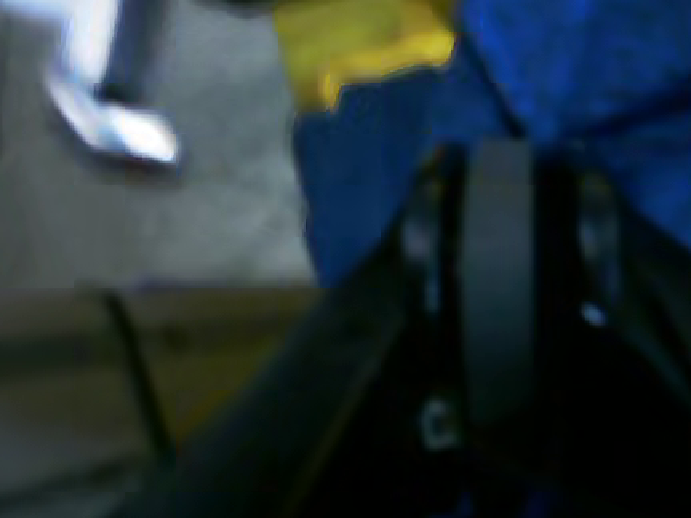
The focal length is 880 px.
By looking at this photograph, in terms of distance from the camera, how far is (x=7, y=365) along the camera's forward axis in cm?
16.3

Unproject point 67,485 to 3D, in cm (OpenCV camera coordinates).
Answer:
(-4.2, 3.6, 15.7)

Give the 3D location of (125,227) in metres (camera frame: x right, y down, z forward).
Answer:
(-0.147, -0.023, 0.690)

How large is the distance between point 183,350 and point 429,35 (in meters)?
0.082

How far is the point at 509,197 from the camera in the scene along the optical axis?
0.312 ft

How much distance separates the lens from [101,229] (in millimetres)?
700

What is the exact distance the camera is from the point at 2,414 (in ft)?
0.512

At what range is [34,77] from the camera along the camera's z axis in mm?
713

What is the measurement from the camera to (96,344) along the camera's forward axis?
18.0 centimetres

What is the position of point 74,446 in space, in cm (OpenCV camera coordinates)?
(-4.2, 3.1, 16.3)

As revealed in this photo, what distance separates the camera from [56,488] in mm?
156

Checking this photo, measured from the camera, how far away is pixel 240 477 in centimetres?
6.9

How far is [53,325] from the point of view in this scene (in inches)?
6.86
